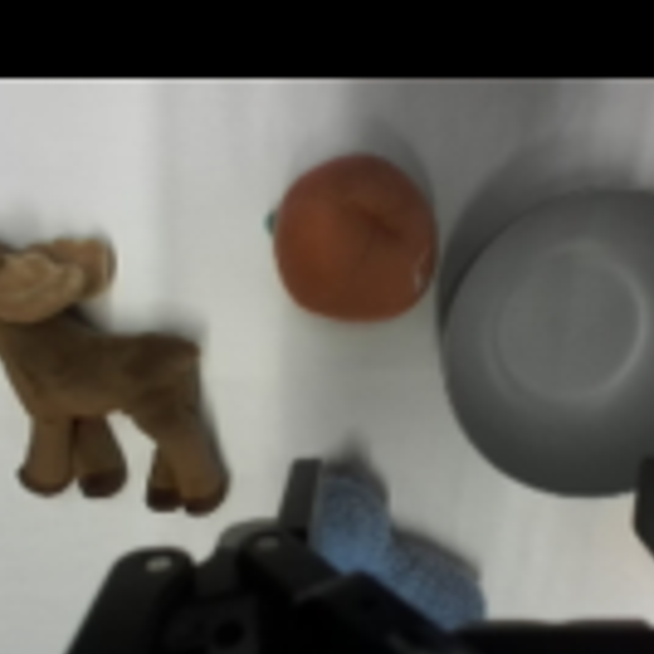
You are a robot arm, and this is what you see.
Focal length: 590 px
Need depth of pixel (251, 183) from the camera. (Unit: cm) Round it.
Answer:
37 centimetres
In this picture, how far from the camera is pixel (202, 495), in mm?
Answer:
375 millimetres
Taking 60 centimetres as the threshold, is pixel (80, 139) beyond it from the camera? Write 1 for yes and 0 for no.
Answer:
0
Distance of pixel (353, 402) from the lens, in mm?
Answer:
389 millimetres
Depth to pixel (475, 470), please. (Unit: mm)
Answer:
390 millimetres
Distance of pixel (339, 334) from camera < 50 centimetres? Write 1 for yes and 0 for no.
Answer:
1
